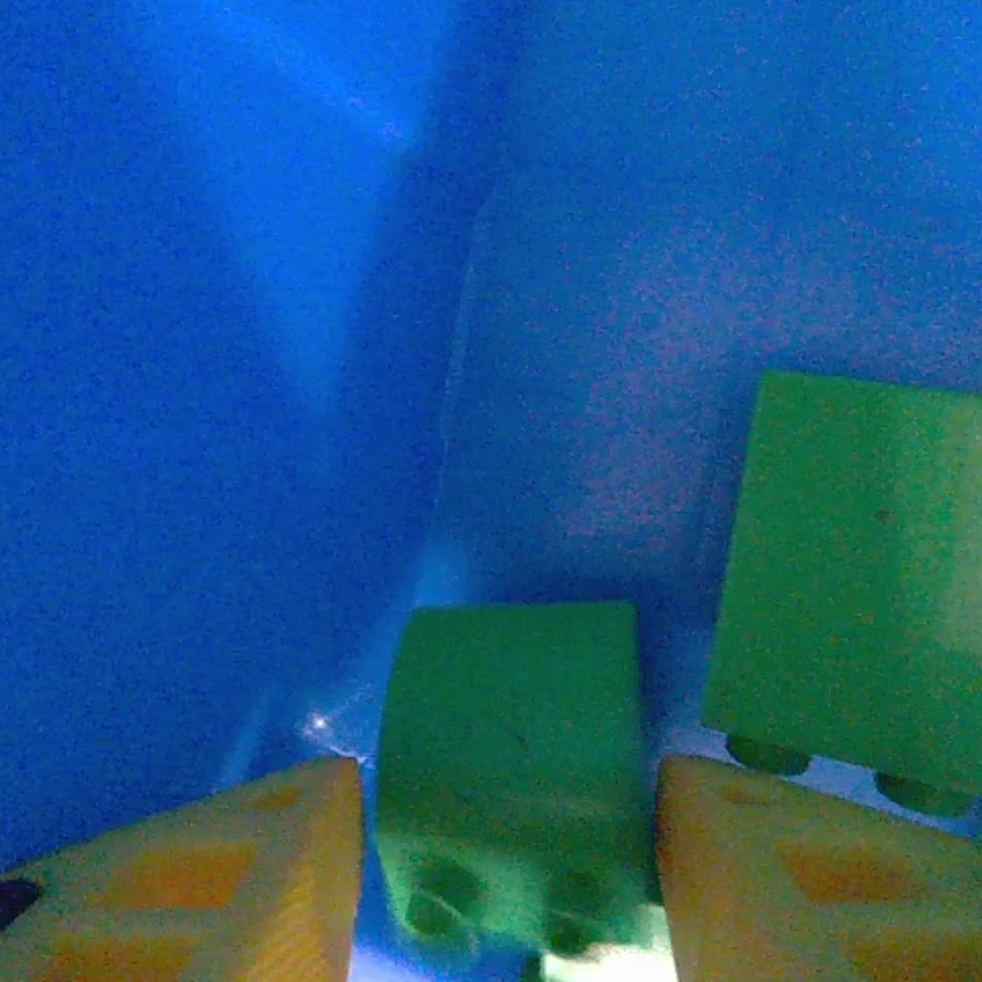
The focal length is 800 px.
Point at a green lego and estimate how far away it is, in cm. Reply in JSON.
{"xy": [514, 823], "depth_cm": 8.4}
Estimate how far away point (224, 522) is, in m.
0.081
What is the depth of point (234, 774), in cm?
9.2
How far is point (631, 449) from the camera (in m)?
0.116
